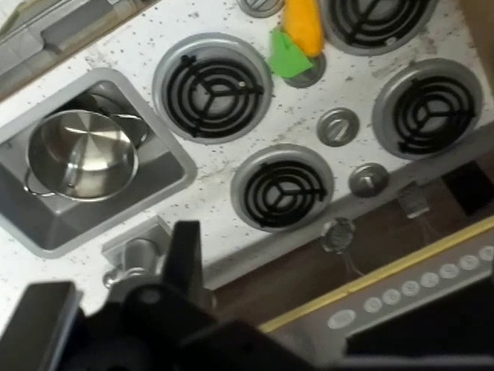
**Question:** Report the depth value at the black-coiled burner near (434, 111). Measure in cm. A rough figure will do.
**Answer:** It's roughly 63 centimeters from the lens.

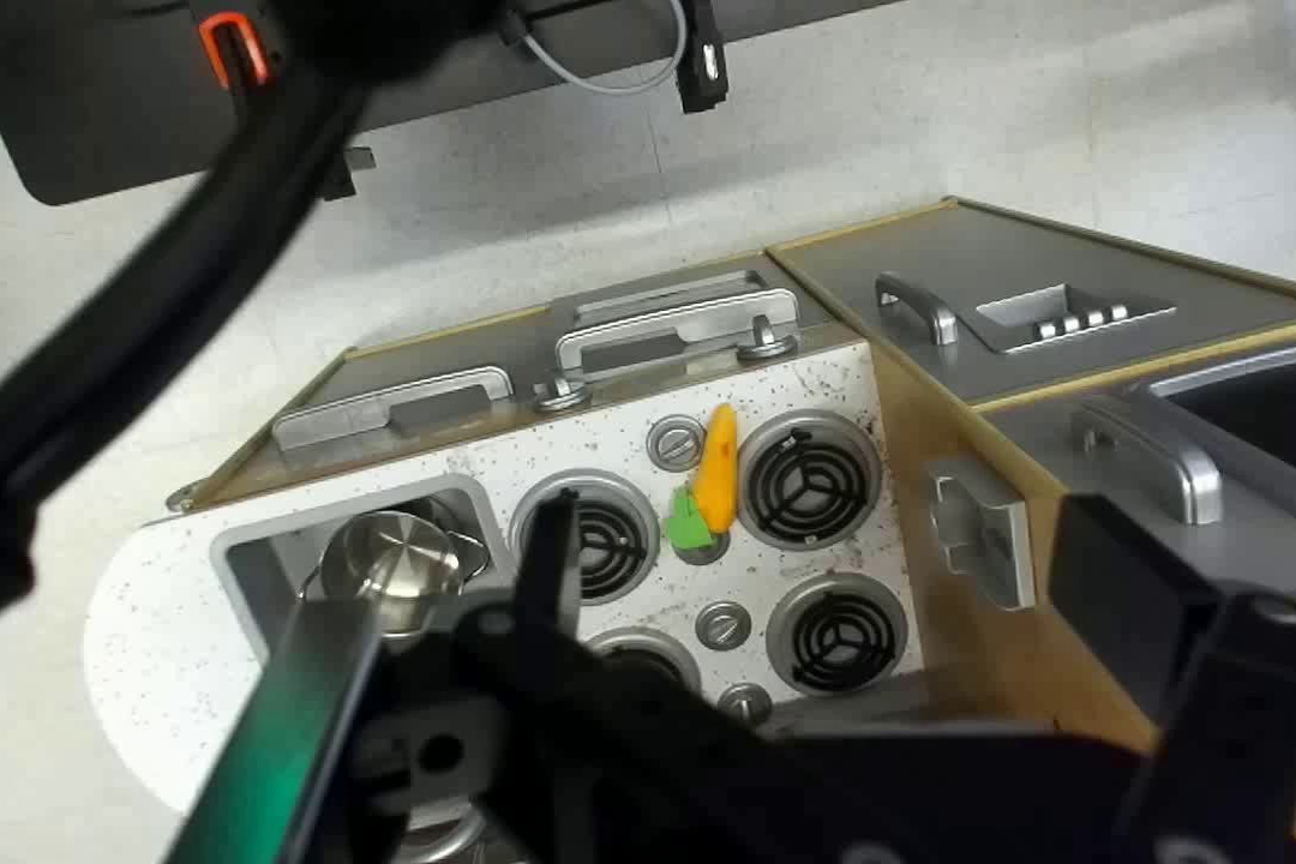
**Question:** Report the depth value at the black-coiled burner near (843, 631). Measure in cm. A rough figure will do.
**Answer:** It's roughly 81 centimeters from the lens.

